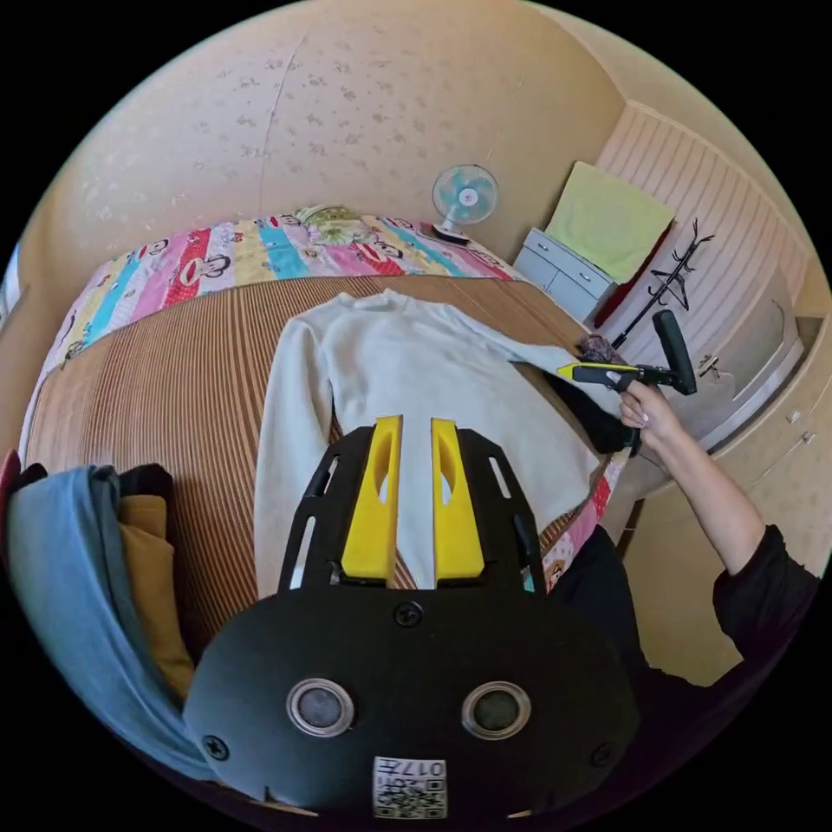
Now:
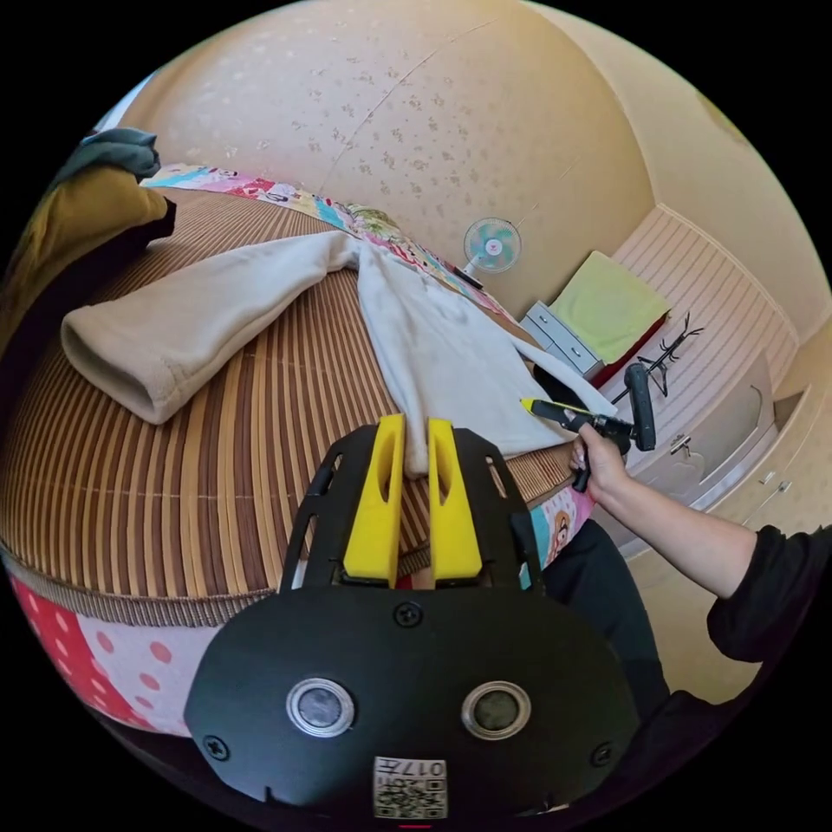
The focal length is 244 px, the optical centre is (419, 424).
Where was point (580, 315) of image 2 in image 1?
[580, 234]
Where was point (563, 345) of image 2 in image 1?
[570, 271]
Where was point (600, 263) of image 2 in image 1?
[586, 175]
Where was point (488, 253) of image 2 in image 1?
[463, 204]
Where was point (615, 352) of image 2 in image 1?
[627, 270]
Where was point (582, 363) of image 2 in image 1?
[594, 288]
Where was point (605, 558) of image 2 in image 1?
[606, 564]
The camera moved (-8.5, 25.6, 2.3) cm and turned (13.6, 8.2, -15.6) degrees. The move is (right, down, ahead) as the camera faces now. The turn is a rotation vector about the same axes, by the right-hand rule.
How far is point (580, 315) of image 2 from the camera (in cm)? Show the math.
Match in image 1: (580, 234)
Lens distortion: too large to triangulate
Depth: about 212.3 cm
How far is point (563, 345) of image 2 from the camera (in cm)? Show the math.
Match in image 1: (570, 271)
Lens distortion: too large to triangulate
Depth: about 214.7 cm
